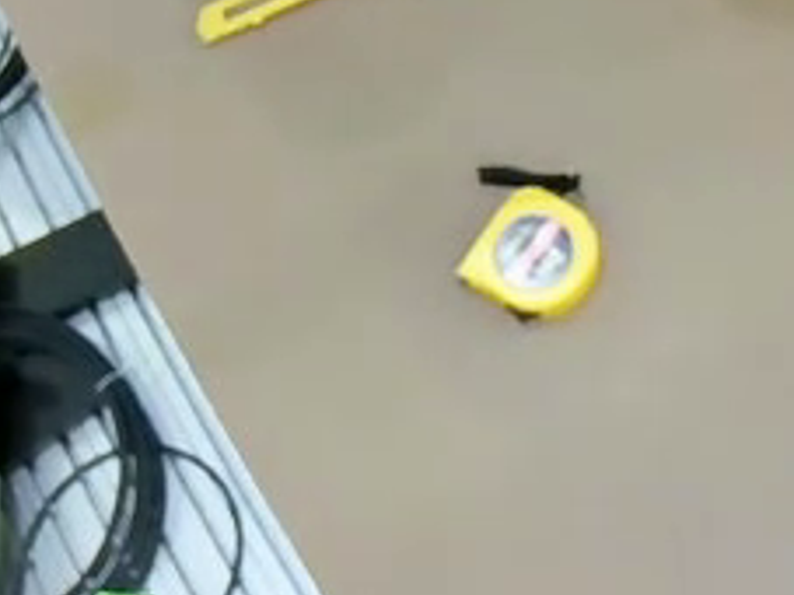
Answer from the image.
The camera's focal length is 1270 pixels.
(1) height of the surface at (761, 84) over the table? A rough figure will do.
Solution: It's 0 centimetres up.
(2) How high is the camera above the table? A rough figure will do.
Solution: It's 60 centimetres up.
